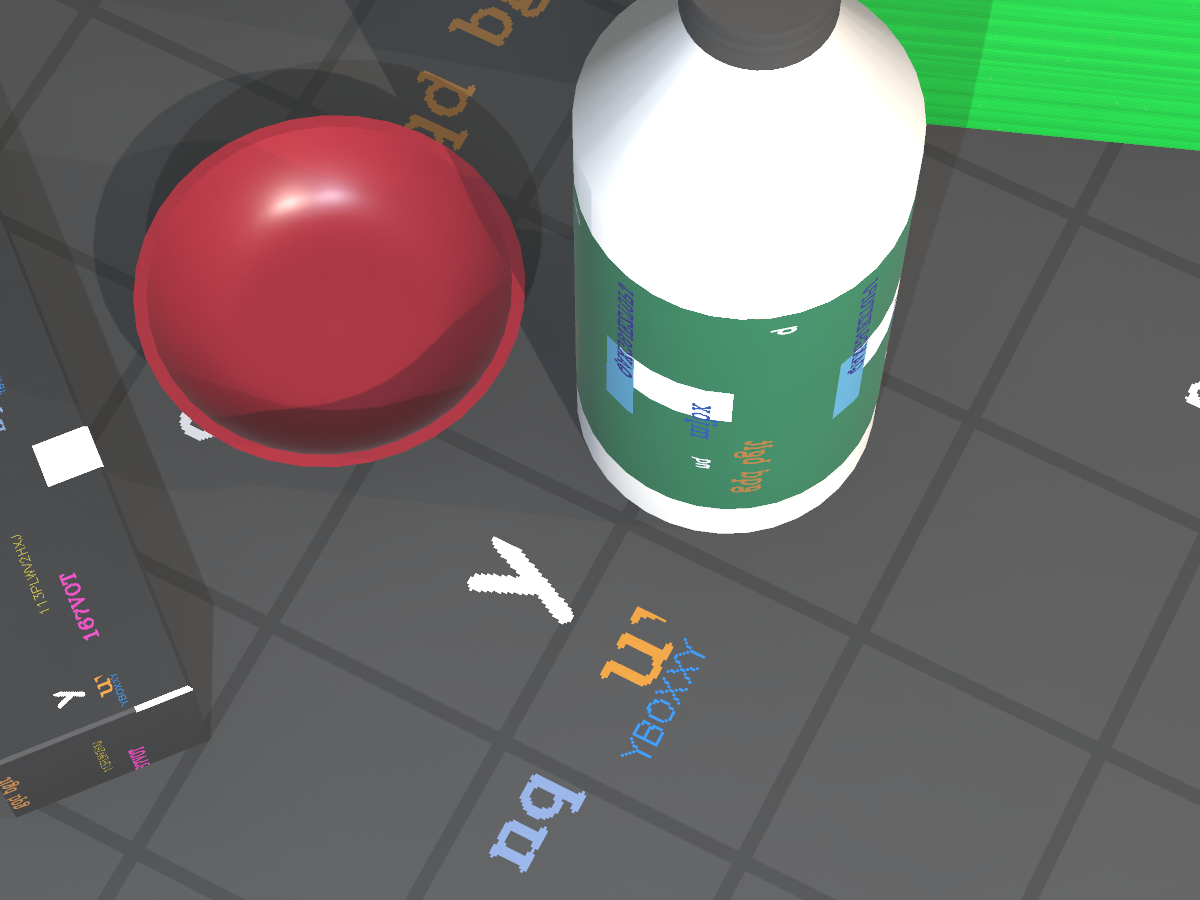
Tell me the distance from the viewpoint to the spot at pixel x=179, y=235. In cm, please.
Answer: 77.0
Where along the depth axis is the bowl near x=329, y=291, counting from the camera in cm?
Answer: 77.9
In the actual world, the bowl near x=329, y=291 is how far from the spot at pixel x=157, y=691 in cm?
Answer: 11.9
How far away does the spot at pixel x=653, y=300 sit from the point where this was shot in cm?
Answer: 65.9
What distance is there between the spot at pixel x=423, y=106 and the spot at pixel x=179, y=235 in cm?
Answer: 7.2
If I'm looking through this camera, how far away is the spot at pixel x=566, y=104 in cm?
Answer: 80.3
